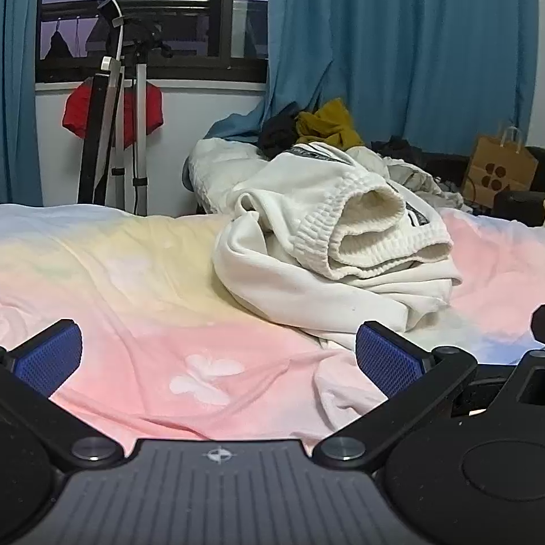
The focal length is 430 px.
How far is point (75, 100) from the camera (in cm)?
153.0
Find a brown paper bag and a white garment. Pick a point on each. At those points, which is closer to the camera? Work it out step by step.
Brown paper bag: pixel (502, 163), depth ≈ 154.5 cm
White garment: pixel (325, 214), depth ≈ 45.4 cm
Depths: 45.4 < 154.5
Closer: white garment
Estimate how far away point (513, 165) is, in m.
1.51
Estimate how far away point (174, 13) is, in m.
1.89
